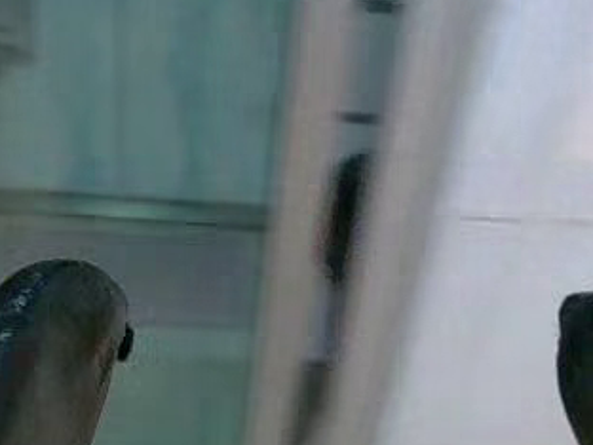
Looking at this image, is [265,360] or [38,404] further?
[265,360]

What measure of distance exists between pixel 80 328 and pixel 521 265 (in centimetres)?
60.5

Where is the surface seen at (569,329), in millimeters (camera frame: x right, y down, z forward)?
(35, 14, 99)

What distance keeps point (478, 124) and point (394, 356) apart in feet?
0.81

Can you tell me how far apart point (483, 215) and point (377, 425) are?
27.4 cm

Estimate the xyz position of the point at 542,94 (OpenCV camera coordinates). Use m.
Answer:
(0.183, -0.095, 0.578)

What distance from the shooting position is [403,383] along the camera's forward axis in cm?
72.2

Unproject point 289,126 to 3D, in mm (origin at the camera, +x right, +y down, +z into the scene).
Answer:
(-7, -94, 761)

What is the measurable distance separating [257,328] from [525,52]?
45.1 cm

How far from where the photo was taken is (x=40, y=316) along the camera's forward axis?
0.08m

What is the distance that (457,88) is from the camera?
0.58 meters

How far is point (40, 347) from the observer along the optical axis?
0.07 metres

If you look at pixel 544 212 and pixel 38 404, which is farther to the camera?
pixel 544 212

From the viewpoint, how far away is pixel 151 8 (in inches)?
31.52

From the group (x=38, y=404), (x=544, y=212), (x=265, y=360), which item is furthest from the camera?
(x=265, y=360)

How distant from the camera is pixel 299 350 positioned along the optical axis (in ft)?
2.88

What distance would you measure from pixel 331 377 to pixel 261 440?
0.15m

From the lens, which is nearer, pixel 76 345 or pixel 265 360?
pixel 76 345

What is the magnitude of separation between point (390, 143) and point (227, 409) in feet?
1.52

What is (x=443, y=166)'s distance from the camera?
1.987 feet

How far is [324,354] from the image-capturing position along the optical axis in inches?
34.42

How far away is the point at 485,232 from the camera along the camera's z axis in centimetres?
63.6

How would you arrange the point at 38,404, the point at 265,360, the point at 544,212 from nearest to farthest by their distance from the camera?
the point at 38,404, the point at 544,212, the point at 265,360
